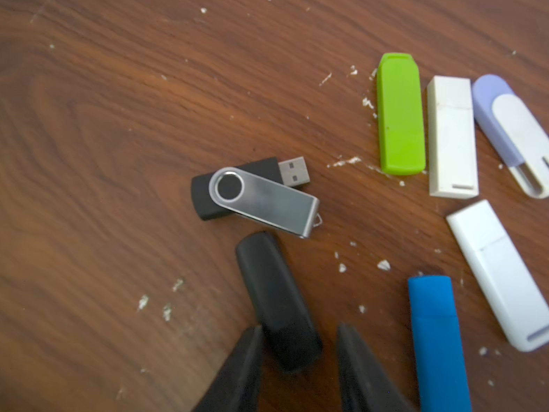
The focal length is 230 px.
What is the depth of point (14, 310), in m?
0.102
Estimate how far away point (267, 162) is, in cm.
10.6
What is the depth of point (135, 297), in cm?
10.3
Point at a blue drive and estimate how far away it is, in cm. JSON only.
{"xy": [436, 329], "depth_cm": 9.2}
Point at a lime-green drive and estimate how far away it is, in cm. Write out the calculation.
Position in the image: (398, 83)
Edge pixels: (397, 53), (403, 174)
Apparent size = √((403 − 397)² + (174 − 53)²) = 121 px
True size ≈ 6.1 cm
Distance from the camera = focal length × true size ÷ apparent size = 230 × 6.1 ÷ 121 = 11.6 cm
